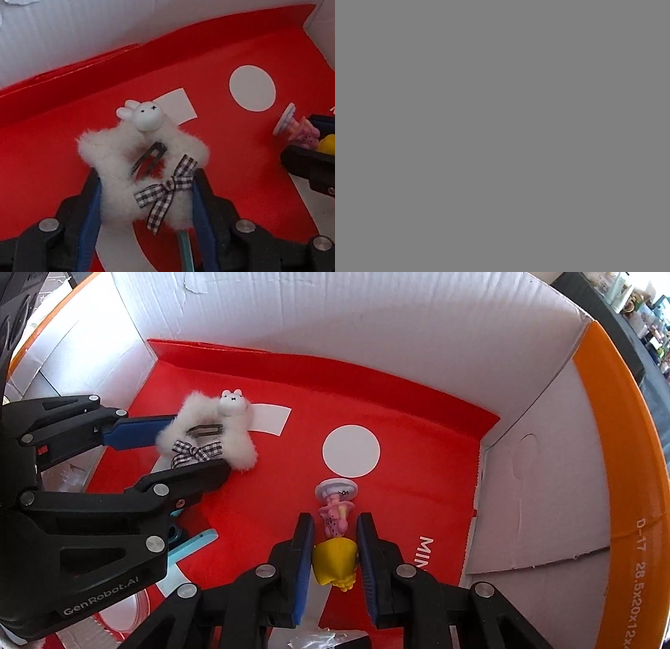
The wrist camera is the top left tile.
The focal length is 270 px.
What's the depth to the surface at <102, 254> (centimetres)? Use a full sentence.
Measured from the camera, the surface at <102, 254> is 11.4 cm away.
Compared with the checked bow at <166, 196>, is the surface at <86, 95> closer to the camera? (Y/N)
N.
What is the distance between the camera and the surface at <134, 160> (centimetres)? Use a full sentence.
Measured from the camera, the surface at <134, 160> is 11.8 cm away.
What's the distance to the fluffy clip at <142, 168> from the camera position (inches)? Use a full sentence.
The estimated depth of the fluffy clip at <142, 168> from the camera is 4.6 in.
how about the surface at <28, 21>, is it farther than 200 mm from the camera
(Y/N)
N.
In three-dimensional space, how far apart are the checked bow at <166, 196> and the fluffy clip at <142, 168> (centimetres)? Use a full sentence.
A straight line from the checked bow at <166, 196> to the fluffy clip at <142, 168> would be 1.7 cm long.
